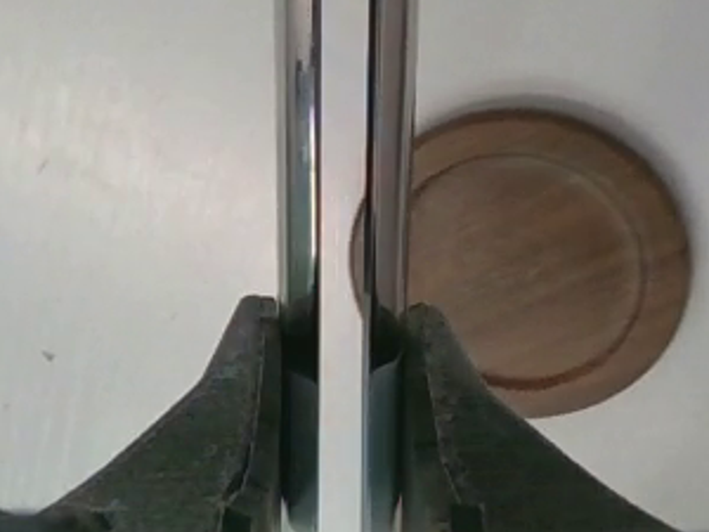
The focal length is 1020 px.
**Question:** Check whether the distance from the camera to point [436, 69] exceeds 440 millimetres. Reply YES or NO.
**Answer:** NO

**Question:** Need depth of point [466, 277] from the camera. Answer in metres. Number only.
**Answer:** 0.274

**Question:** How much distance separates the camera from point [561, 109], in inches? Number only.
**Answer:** 10.0

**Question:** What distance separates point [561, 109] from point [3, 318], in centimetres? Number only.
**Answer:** 18.1

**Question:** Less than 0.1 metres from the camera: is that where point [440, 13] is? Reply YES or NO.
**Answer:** NO

